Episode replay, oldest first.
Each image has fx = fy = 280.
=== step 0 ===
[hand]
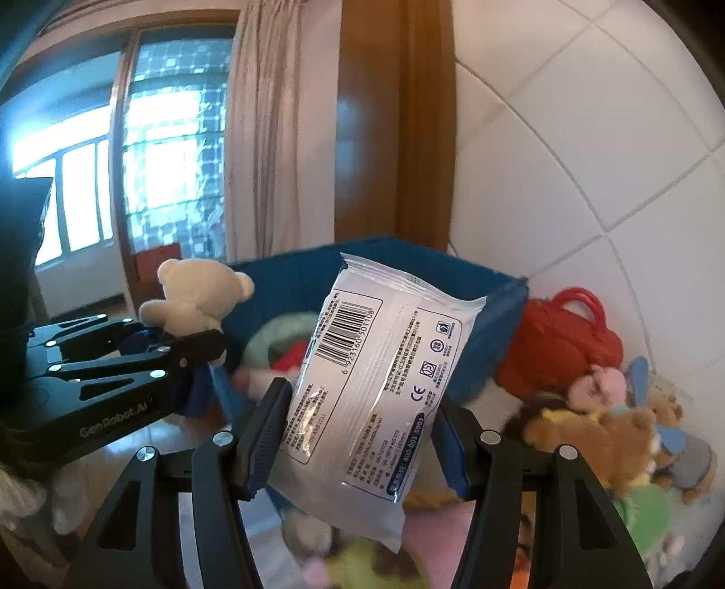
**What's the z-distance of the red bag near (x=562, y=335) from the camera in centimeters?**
47.2 centimeters

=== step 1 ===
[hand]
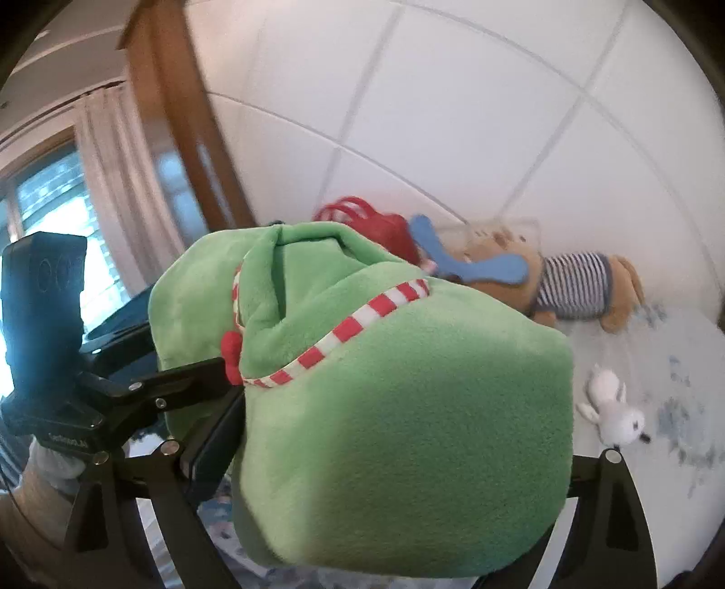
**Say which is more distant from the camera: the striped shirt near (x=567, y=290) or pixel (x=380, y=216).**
pixel (x=380, y=216)

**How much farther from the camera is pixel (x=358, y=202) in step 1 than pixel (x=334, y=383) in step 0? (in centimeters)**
53.2 centimeters

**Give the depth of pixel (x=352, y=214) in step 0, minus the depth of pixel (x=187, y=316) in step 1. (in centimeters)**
76.0 centimeters

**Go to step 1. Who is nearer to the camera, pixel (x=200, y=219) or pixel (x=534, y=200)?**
pixel (x=534, y=200)

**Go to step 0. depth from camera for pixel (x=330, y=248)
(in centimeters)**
63.7 centimeters

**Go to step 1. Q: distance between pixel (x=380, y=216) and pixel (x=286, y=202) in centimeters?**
37.2 centimeters

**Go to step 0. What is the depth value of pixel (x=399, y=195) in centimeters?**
73.4 centimeters

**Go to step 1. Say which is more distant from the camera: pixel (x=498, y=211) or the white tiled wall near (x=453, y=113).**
pixel (x=498, y=211)

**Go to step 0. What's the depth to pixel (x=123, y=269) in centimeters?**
104.9 centimeters

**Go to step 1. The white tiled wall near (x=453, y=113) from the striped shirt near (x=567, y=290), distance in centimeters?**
41.7 centimeters

